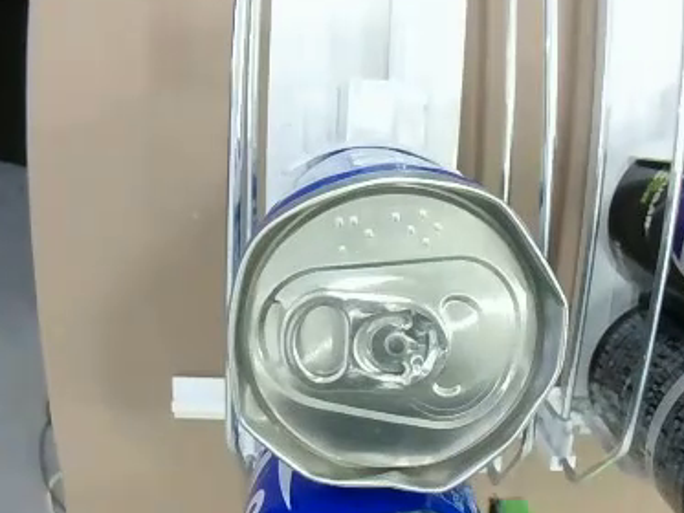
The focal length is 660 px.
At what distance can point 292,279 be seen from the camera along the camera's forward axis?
103 mm

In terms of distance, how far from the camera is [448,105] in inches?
8.80

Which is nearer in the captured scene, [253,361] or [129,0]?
[253,361]

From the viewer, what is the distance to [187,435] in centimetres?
25.2

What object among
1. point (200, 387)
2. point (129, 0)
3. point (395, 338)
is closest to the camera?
point (395, 338)

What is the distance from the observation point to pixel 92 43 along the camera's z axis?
0.727 ft

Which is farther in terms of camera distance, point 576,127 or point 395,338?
point 576,127

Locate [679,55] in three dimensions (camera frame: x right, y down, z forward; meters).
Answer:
(0.125, -0.079, 0.221)

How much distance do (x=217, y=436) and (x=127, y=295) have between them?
0.066 metres

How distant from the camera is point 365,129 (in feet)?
0.739

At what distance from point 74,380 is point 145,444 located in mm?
39

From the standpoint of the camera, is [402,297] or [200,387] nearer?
[402,297]

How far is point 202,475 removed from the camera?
0.256m

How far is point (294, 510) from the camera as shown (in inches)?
4.36

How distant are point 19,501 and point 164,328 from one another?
1.288m

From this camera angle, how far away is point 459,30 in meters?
0.219

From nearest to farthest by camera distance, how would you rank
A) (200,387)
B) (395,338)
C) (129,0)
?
(395,338) → (129,0) → (200,387)

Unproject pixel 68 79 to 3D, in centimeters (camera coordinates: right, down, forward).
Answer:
(-9.8, -6.7, 22.4)

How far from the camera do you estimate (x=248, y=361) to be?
0.338 feet

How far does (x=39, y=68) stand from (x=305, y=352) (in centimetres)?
18.2

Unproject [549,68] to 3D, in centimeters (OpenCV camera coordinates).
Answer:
(7.2, -6.8, 22.2)

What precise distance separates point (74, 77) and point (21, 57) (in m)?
0.567

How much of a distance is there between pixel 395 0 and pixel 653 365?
148 millimetres
